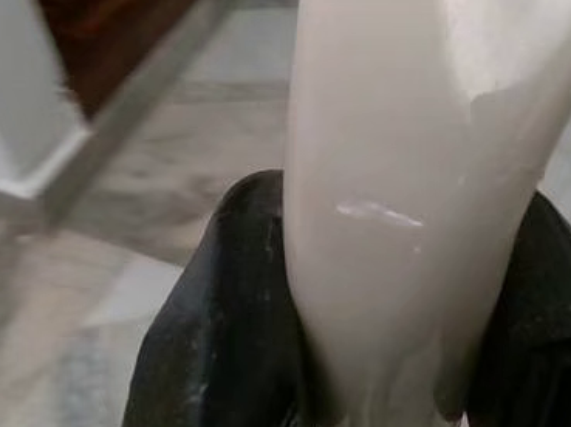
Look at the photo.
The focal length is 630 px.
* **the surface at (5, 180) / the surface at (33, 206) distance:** 2.2 inches
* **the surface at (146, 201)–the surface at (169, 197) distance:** 1.5 inches
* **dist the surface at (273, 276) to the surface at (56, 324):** 35.7 inches
